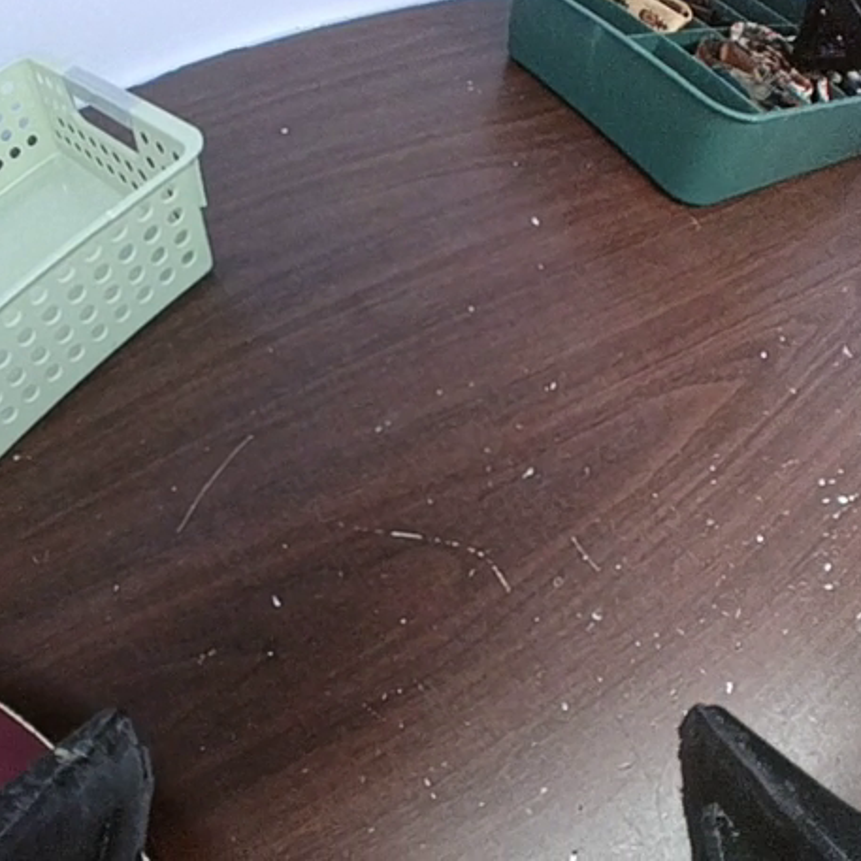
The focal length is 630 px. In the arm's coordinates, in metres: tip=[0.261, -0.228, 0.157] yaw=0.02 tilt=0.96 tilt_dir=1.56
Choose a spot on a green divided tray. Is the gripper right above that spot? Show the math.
Green divided tray: pixel (696, 134)
Spot straight below the gripper: (397, 754)
Error right in the picture ≈ 0.173 m
Error up in the picture ≈ 0.313 m
Picture right, in the arm's axes = (cos(yaw), sin(yaw)) = (cos(0.02), sin(0.02)) = (1.000, 0.020)
Picture up, in the arm's axes = (-sin(yaw), cos(yaw)) = (-0.020, 1.000)
Move = error right × picture right + error up × picture up = 0.173 × (1.000, 0.020) + 0.313 × (-0.020, 1.000) = (0.167, 0.316) m
New position = tip + move = (0.261, -0.228) + (0.167, 0.316) = (0.428, 0.088) m
Length of the move = √(0.167² + 0.316²) = 0.357 m
Lined up (within 0.02 m)? 0.357 ≥ 0.02, so no
